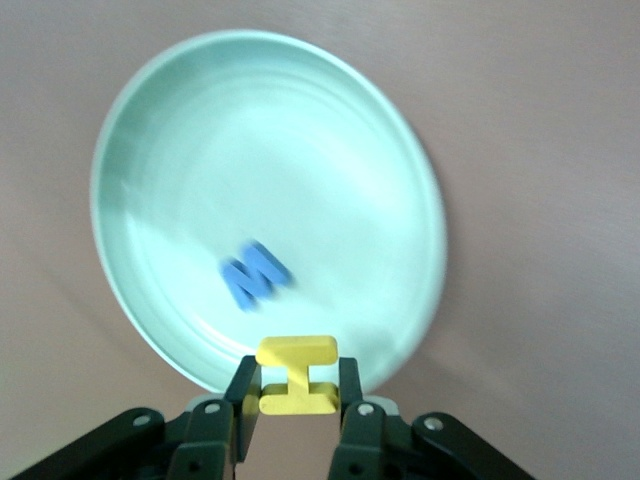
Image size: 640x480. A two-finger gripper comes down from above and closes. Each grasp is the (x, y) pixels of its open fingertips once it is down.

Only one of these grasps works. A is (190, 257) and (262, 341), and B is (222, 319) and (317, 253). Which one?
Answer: B

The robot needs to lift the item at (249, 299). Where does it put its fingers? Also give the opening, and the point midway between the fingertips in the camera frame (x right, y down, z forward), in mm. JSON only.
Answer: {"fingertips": [[222, 299], [291, 244]], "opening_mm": 60, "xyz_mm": [-40, 17, 226]}

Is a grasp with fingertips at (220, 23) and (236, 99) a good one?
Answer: Yes

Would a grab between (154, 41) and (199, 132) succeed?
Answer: Yes

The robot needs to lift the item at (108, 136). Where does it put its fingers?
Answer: [[203, 10], [226, 118]]

